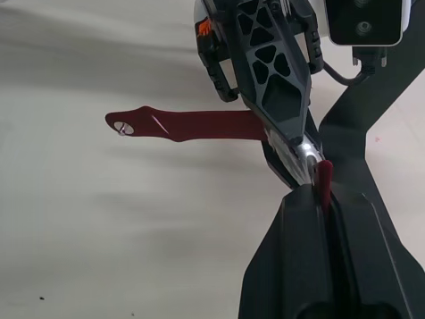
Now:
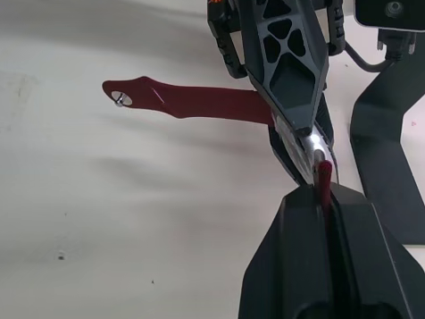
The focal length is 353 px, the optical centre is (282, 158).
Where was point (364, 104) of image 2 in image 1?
[329, 126]
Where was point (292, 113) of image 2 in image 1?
moved
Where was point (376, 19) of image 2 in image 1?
moved
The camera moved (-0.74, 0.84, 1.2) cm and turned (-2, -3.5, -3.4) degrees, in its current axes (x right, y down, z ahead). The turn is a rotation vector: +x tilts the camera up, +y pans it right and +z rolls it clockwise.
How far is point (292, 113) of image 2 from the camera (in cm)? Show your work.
In image 1: it moved, so can't triangulate
Depth ≈ 11.2 cm
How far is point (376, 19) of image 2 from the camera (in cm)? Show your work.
In image 1: it moved, so can't triangulate
Depth ≈ 17.6 cm
